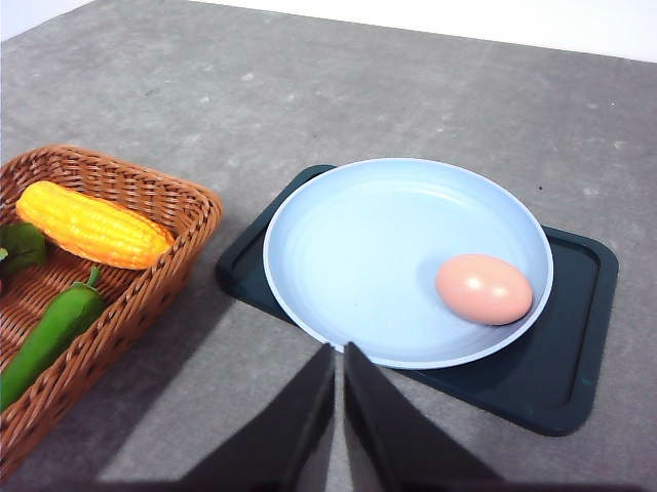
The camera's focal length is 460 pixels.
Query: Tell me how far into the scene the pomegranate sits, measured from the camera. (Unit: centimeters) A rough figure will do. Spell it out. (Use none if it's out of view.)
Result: none
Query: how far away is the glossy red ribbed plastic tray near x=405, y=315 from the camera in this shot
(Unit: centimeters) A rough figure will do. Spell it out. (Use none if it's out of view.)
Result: none
Query: Say whether the spot at x=356, y=405 is located less than 6 centimetres from the camera that shot this. Write 1 for yes and 0 for no.
Result: 0
Query: Point to the pinkish-brown egg. (Use none if it's out of view.)
Result: x=482, y=288
Query: Find the black tray and give the pixel. (Use none if it's out of view.)
Result: x=575, y=350
Query: how far between the spot at x=550, y=230 and the light-blue plate near x=359, y=247
(Unit: centimeters) A rough figure will do. Spell it out. (Use none if it's out of view.)
Result: fifteen centimetres
